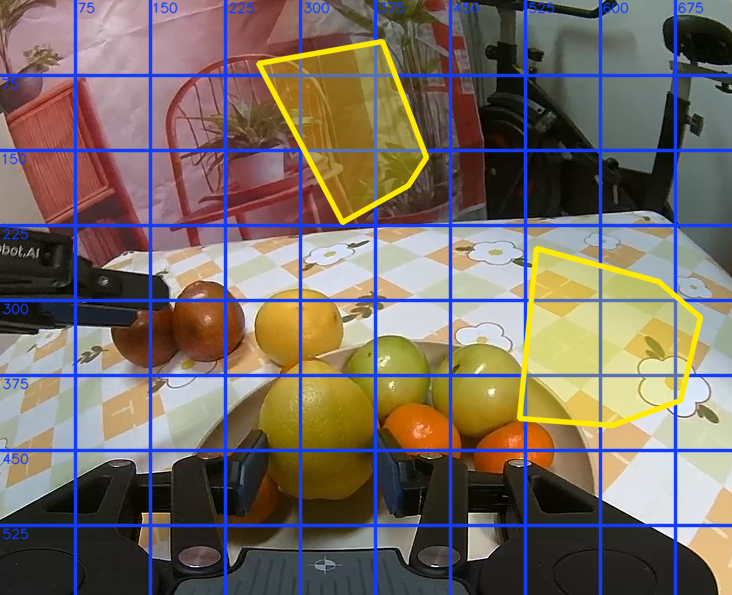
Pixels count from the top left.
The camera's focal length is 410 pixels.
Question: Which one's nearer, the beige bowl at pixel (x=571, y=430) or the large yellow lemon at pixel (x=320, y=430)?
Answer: the large yellow lemon

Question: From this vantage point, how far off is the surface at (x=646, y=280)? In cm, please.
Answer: about 30 cm

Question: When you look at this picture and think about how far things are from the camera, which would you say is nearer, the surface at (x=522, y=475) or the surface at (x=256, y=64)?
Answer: the surface at (x=522, y=475)

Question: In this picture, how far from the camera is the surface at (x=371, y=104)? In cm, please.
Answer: about 101 cm

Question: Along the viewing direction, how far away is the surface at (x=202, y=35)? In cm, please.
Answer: about 74 cm

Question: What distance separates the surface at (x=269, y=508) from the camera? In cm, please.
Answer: about 17 cm

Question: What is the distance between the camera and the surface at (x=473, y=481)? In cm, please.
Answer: about 9 cm

